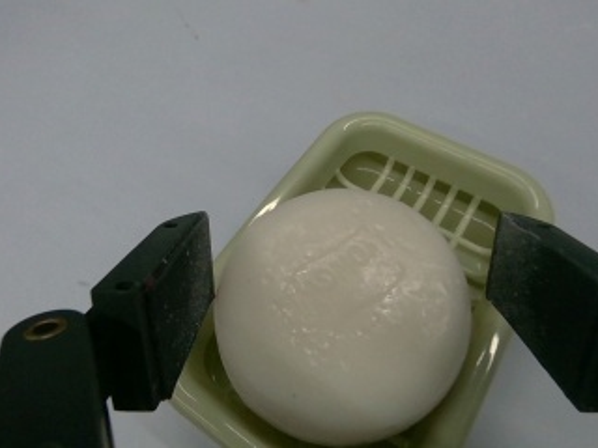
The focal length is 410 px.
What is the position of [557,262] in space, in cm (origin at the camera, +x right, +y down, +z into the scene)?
(4.9, 0.7, 7.4)

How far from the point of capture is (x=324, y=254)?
104 millimetres

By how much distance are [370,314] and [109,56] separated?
223 millimetres

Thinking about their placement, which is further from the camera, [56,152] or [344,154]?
[56,152]

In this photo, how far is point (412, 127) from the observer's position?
0.149 m

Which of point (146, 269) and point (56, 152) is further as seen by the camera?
point (56, 152)

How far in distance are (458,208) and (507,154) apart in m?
0.053

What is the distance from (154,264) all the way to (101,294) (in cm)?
1.1

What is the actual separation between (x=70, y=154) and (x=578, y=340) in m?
0.216

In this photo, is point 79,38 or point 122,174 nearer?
point 122,174

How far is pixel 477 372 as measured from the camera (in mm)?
105

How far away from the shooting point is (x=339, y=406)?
89mm

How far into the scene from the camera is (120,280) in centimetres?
7.0

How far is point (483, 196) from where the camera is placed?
142mm

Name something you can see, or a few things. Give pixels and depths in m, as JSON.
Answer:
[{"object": "round white soap bar", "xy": [342, 299], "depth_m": 0.098}, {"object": "pale green slotted soap dish", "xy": [524, 187], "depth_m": 0.131}]

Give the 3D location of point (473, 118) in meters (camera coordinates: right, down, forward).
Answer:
(0.084, -0.051, 0.190)

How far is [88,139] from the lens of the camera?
0.677 feet

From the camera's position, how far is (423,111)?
196 mm
